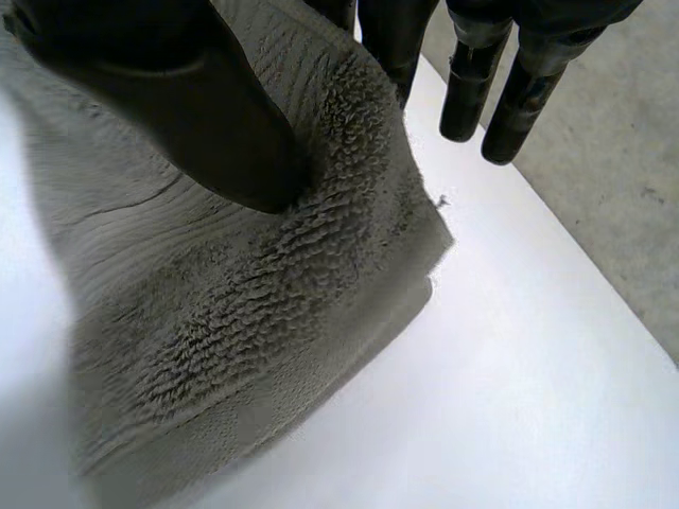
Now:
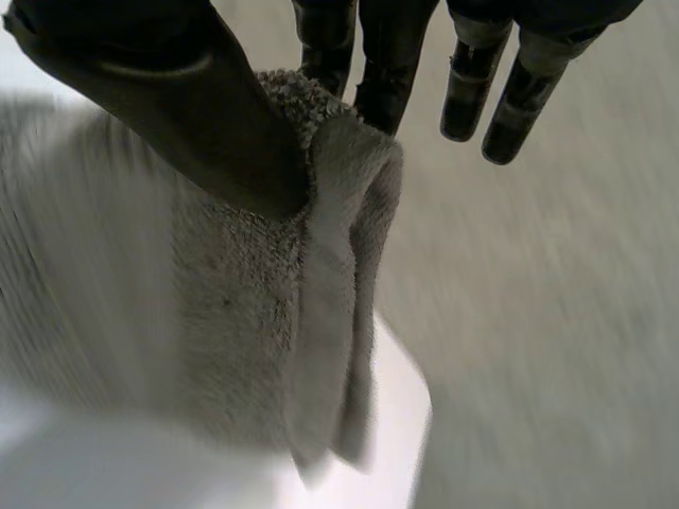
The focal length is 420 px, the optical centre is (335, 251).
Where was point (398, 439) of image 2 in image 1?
[661, 430]
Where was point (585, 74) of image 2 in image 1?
out of view
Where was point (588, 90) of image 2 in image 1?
out of view
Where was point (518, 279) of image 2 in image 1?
out of view
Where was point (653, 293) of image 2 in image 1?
out of view
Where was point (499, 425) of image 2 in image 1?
out of view
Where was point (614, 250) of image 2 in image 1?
out of view
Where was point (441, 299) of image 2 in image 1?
out of view
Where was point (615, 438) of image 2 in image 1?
out of view
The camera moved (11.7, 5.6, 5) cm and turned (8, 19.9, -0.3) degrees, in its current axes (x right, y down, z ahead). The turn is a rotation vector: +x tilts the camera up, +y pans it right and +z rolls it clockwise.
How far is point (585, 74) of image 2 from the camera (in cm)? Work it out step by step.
Match in image 1: out of view, so can't triangulate
Depth ≈ 47.8 cm
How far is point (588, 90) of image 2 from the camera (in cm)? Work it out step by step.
Match in image 1: out of view, so can't triangulate
Depth ≈ 47.9 cm
